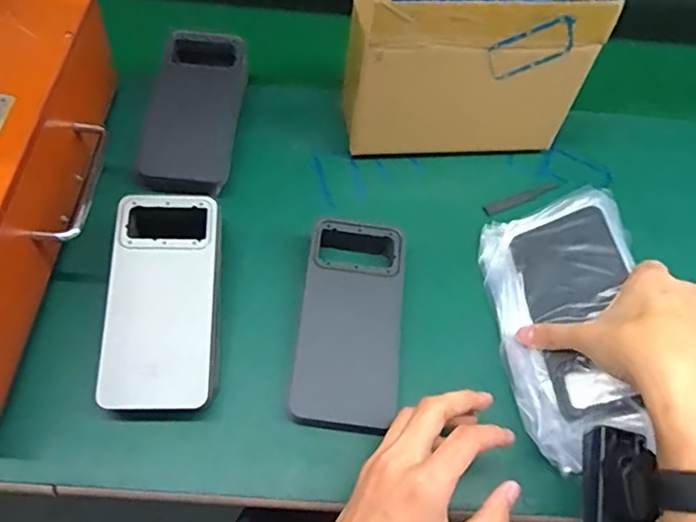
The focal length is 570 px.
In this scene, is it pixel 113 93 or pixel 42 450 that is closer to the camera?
pixel 42 450

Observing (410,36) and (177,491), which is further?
(410,36)

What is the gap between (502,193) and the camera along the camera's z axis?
0.53 meters

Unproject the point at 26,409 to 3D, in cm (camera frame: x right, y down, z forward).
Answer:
(-22.5, 10.4, 38.4)

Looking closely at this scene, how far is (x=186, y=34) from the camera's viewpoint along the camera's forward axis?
52.6cm

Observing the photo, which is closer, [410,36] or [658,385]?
[658,385]

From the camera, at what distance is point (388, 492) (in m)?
0.32

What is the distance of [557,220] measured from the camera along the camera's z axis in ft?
1.54

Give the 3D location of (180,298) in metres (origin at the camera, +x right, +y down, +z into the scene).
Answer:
(-0.120, 0.027, 0.401)

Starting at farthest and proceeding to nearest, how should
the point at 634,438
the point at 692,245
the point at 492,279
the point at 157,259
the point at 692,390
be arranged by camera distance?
the point at 692,245
the point at 492,279
the point at 157,259
the point at 634,438
the point at 692,390

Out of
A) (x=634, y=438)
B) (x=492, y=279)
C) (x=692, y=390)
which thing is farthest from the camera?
(x=492, y=279)

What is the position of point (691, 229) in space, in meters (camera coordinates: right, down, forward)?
(0.305, -0.028, 0.532)

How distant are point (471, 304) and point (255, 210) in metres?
0.20

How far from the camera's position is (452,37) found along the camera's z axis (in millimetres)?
443

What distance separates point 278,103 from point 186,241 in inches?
7.97

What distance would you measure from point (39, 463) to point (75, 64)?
0.30 meters

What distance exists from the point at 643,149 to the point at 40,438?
57.1 cm

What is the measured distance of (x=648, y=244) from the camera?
522 millimetres

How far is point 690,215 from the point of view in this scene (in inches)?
21.12

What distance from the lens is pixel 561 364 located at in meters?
0.42

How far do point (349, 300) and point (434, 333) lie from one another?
0.292 feet

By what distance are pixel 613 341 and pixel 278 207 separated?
0.28 meters

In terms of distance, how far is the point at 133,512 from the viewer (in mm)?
1066
